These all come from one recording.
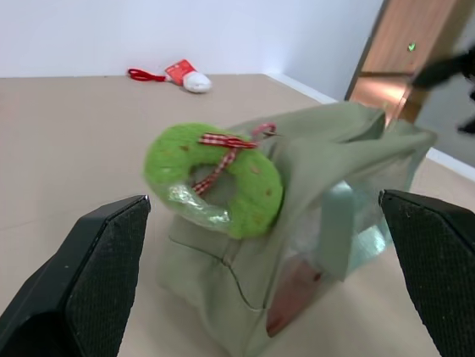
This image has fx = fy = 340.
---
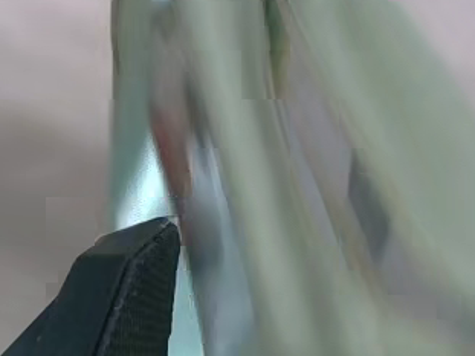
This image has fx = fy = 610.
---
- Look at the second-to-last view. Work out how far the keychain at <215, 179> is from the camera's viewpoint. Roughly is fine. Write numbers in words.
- one hundred ninety-seven millimetres
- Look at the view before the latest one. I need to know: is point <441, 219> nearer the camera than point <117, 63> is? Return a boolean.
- true
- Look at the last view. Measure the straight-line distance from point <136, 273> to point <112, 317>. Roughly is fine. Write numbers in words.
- ten millimetres
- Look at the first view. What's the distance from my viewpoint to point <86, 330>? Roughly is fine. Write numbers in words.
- sixty-two millimetres
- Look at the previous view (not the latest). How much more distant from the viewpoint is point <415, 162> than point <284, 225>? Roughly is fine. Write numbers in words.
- ninety-one millimetres
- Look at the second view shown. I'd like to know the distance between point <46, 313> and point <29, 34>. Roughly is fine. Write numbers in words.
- three hundred twenty-four millimetres
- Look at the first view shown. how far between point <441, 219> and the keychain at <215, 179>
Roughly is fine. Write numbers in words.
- one hundred thirty-six millimetres
